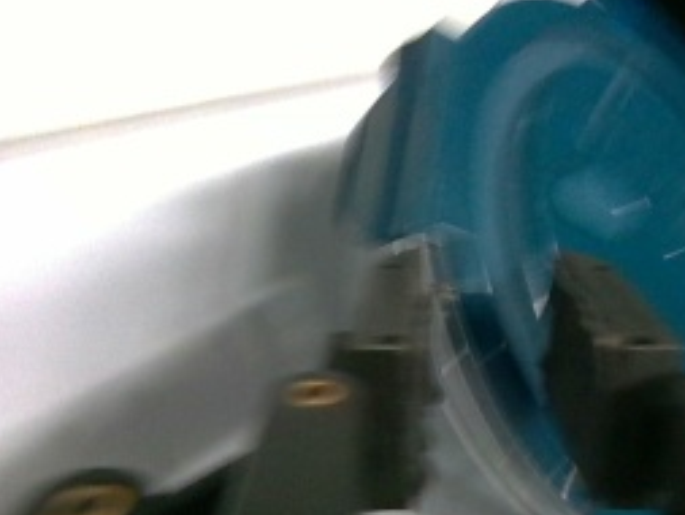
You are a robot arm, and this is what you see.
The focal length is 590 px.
Question: Find the depth of the container seen at (618, 229). Reply in plain English.
Answer: Roughly 18.9 centimetres from the viewpoint.

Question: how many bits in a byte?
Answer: Eight bits

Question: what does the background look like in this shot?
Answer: It's a plain white or pale grey surface with soft shadows on it.

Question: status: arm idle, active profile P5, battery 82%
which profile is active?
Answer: P5

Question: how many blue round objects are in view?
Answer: There is one blue round object.

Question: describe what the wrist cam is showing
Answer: A motion-blurred view of dark gripper fingers with brass-coloured screws at a round blue object with a clear-looking rim, against a white and grey background.

